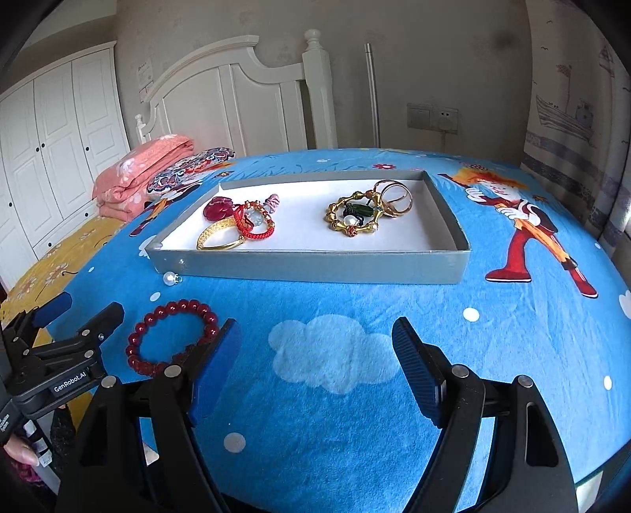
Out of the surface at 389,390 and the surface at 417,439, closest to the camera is the surface at 417,439.
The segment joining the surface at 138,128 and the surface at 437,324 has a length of 210.0 centimetres.
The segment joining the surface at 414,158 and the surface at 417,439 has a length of 46.7 centimetres.
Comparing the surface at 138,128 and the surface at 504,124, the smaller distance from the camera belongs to the surface at 504,124.
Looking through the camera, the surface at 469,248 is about 14.5 centimetres away.
